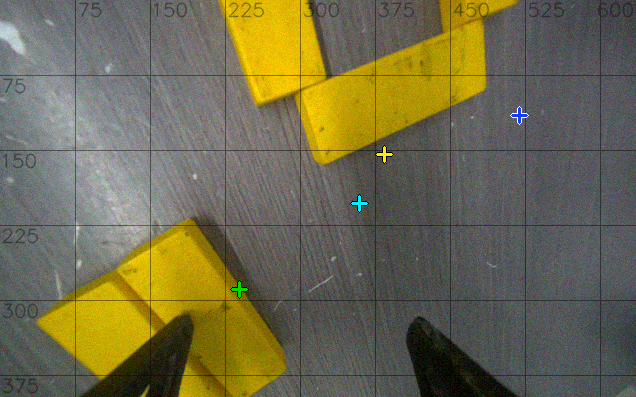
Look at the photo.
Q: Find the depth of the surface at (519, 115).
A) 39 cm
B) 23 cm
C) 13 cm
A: C) 13 cm
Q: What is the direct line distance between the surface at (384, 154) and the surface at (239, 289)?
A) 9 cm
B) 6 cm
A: A) 9 cm
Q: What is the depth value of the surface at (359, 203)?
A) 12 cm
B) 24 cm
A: A) 12 cm
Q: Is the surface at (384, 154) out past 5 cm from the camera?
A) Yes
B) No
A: A) Yes
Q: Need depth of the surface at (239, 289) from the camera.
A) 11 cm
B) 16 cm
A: A) 11 cm
